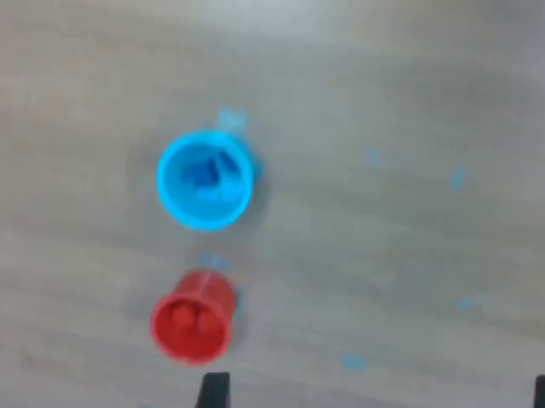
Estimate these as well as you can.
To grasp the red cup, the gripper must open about 10.9 cm.
